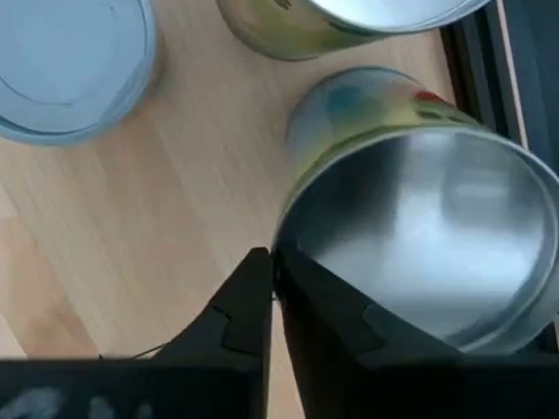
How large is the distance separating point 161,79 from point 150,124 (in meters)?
0.019

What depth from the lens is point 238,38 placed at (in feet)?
0.574

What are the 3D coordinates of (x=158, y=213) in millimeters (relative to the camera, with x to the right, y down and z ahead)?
(-55, 2, 189)

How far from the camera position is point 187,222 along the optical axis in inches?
7.60

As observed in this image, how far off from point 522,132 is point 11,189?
27.9 cm

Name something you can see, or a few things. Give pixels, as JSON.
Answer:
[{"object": "silver-topped can", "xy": [432, 239]}]

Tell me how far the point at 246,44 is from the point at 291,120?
1.47 inches

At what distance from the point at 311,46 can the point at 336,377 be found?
0.092 metres

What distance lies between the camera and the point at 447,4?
92mm

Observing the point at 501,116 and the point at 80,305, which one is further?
the point at 501,116

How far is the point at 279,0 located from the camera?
98 mm

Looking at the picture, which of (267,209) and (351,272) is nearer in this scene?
(351,272)

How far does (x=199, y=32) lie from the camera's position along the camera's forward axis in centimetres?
17.3

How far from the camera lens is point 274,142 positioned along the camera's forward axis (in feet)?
0.628

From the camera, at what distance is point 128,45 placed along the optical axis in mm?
121

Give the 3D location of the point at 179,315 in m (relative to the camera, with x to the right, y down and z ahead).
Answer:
(-0.049, 0.052, 0.204)

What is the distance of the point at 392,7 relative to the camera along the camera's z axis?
9.0cm

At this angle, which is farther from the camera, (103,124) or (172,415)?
(103,124)
